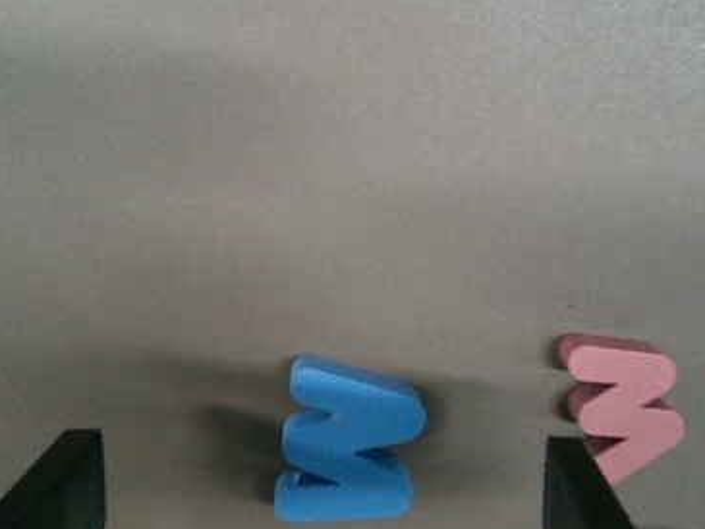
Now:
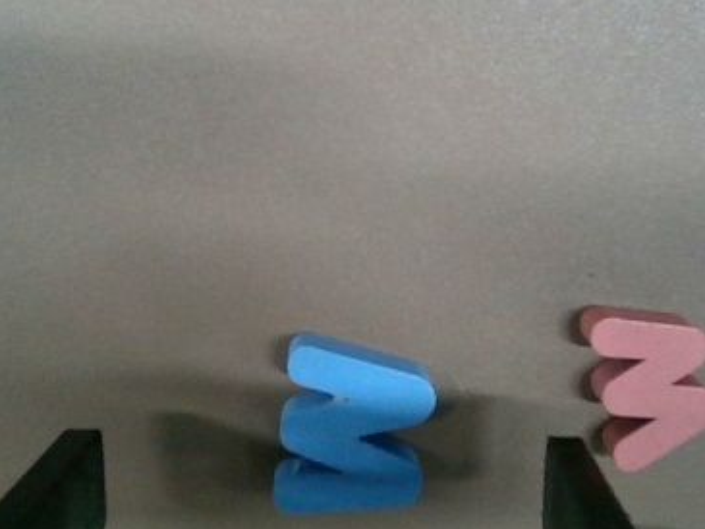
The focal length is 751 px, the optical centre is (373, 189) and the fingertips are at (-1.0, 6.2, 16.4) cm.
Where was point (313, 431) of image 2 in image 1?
[312, 446]
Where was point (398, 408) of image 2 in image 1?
[391, 426]
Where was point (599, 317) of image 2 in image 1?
[576, 344]
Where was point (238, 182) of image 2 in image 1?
[233, 196]
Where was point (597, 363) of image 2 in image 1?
[574, 387]
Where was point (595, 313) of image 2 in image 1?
[573, 341]
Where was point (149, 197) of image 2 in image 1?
[144, 206]
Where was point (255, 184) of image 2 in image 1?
[250, 199]
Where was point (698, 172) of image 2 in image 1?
[668, 213]
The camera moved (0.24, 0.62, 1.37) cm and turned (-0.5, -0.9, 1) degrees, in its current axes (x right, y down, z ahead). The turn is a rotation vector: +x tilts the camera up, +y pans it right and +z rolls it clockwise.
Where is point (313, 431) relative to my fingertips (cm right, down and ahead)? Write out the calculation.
Match in image 1: (312, 446)
Lens distortion: small
Corrected for the turn = (312, 446) rotated by (0.5, 0.9, -1) degrees = (328, 439)
Shift in x = 328 - 313 = 15 px
Pixels from centre = 328 - 373 = -45 px
Depth = (focal length * move right - pixels from centre * move ahead) / shift = (751 * 0.24 - (-45) * 1.37) / 15 = (180.24 - (-61.65)) / 15 = 241.89 / 15 = 16.1 cm
Right of the camera = (x - centre x) * depth / focal length = (313 - 373) * 16.1 / 751 = -1.3 cm
Down from the camera = (y - centre y) * depth / focal length = (431 - 189) * 16.1 / 751 = 5.2 cm
From the fingertips = (right, down, depth) - fingertips = (-1.3, 5.2, 16.1) - (-1.0, 6.2, 16.4) = (-0.3, -1.0, -0.3) cm
Would closing now pinch that exact spot? maybe
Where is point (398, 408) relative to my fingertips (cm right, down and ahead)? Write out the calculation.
Match in image 1: (391, 426)
Lens distortion: small
Corrected for the turn = (391, 426) rotated by (0.5, 0.9, -1) degrees = (407, 418)
Shift in y = 418 - 408 = 10 px
Pixels from centre = 418 - 189 = 229 px
Depth = (focal length * move down - pixels from centre * move ahead) / shift = (751 * 0.62 - 229 * 1.37) / 10 = (465.62 - 313.73) / 10 = 151.89 / 10 = 15.2 cm
Right of the camera = (x - centre x) * depth / focal length = (398 - 373) * 15.2 / 751 = 0.5 cm
Down from the camera = (y - centre y) * depth / focal length = (408 - 189) * 15.2 / 751 = 4.4 cm
From the fingertips = (right, down, depth) - fingertips = (0.5, 4.4, 15.2) - (-1.0, 6.2, 16.4) = (1.5, -1.8, -1.2) cm
Would closing now pinch that exact spot? no
